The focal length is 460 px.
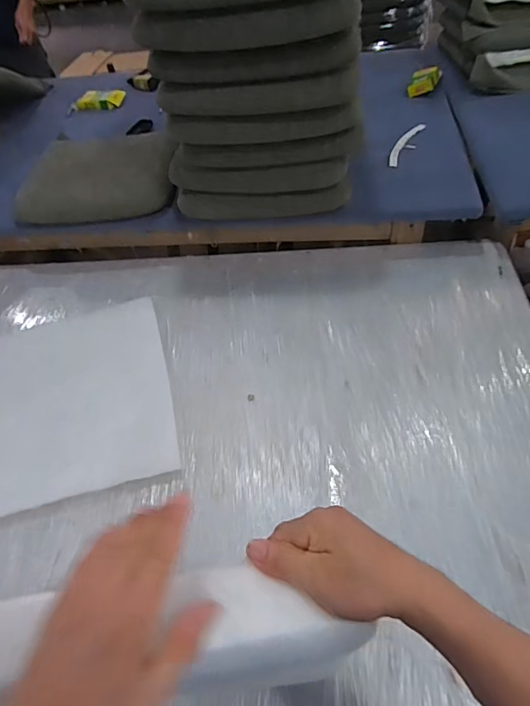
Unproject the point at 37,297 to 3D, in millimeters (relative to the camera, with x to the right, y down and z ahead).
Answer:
(-640, -155, 1280)

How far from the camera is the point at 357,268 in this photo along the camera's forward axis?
1.19 metres

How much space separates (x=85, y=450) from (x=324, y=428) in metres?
0.50

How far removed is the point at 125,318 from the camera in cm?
118.6

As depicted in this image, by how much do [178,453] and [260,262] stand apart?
60.7cm

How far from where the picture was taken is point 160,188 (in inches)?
46.67

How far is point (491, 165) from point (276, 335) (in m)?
0.79

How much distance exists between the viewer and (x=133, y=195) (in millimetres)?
1179

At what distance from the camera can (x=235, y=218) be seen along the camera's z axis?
1.20 m

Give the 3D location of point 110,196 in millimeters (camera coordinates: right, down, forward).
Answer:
(-398, -403, 1172)

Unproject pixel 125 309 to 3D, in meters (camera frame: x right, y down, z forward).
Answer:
(-0.371, -0.114, 1.207)

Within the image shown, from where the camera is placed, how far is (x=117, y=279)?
4.259 ft

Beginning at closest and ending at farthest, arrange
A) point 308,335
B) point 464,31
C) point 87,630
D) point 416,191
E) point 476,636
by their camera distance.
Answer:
point 87,630
point 476,636
point 308,335
point 416,191
point 464,31

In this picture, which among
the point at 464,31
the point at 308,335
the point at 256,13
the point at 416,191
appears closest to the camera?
the point at 256,13

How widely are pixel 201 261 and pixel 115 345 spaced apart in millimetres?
359

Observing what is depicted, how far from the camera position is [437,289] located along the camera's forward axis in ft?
3.66

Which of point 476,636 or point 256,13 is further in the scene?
point 256,13

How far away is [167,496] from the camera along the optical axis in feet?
2.91

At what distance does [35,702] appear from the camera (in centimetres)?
26.3

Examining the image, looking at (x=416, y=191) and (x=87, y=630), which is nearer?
(x=87, y=630)

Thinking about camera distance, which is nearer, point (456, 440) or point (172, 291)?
point (456, 440)

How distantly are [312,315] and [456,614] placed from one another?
84.0 centimetres

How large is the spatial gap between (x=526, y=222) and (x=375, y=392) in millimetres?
617
